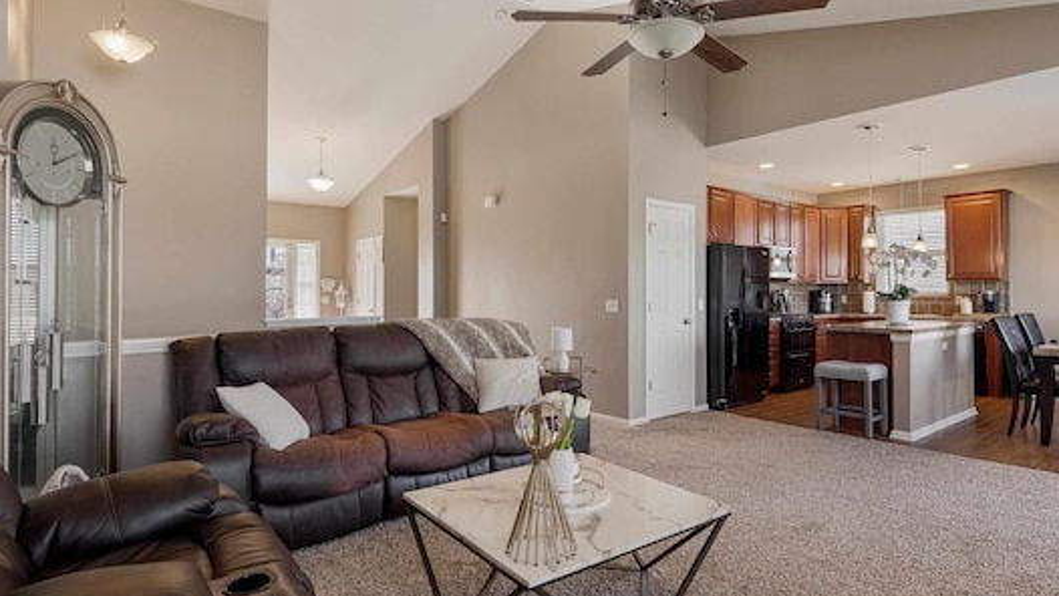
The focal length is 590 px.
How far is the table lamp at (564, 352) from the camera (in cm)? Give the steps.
Endpoints: (563, 326), (563, 372)
True size: about 34.1 cm
Size in pixels = 372 - 326 = 46 px
Depth = focal length * true size / size in pixels = 590 * 34.1 / 46 = 437.4 cm
